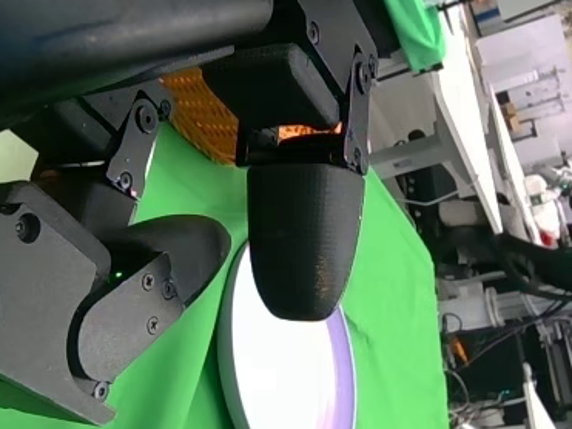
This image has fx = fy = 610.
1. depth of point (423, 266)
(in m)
About 0.915 meters
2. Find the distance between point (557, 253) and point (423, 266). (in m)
About 1.368 meters
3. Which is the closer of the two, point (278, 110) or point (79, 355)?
Point (79, 355)
